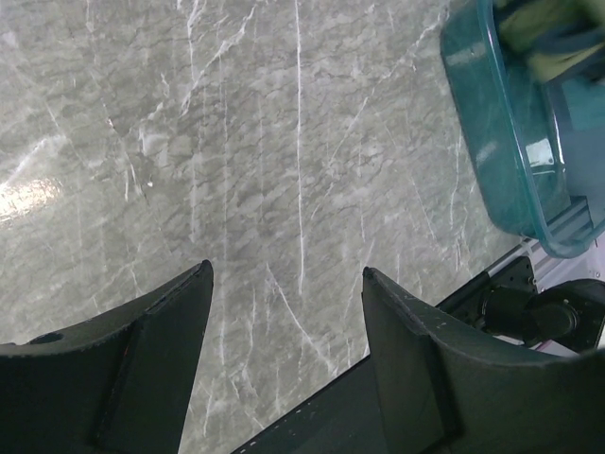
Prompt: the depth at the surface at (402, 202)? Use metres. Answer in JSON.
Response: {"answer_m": 0.433}

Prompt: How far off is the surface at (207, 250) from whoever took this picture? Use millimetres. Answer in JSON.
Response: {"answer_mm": 329}

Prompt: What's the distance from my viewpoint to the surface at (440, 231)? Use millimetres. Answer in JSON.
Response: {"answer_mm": 463}

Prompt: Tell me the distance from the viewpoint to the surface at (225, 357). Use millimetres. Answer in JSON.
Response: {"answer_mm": 339}

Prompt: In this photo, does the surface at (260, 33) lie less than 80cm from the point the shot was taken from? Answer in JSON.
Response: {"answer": true}

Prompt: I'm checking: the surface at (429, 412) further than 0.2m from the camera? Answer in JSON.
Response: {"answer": false}

